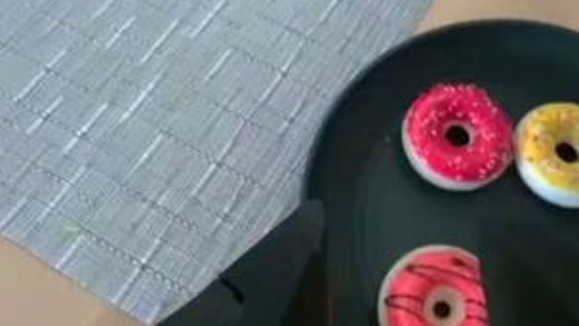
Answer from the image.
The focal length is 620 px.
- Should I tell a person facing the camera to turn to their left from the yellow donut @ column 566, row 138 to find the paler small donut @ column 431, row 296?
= no
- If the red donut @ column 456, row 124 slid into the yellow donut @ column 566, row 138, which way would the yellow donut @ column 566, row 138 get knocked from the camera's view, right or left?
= right
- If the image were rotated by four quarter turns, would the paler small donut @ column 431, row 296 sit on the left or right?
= right
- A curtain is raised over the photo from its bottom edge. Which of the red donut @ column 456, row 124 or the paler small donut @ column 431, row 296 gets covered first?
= the paler small donut
